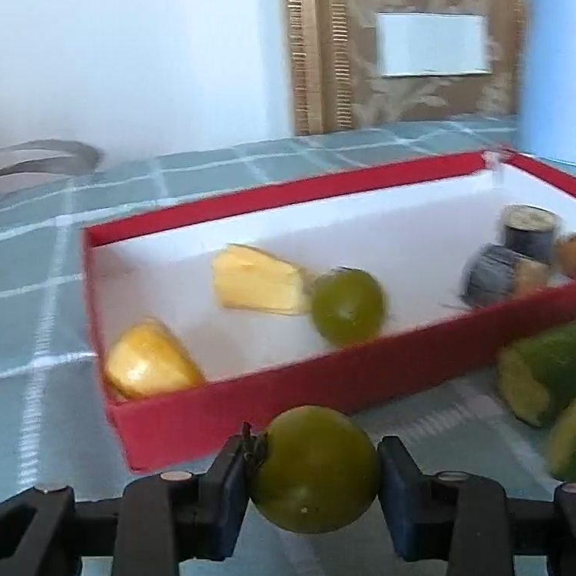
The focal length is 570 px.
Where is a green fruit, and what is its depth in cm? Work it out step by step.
Location: (318, 477)
Opposite edges: (300, 532), (337, 412)
Size in the image = √((337 - 300)² + (532 - 412)²) = 126 px
Actual size ≈ 3.1 cm
Depth = focal length · actual size / size in the image = 570 · 3.1 / 126 = 14.0 cm
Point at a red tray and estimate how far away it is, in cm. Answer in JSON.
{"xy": [182, 425], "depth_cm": 19.3}
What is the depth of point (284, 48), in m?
0.669
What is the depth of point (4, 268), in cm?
37.1
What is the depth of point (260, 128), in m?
0.794
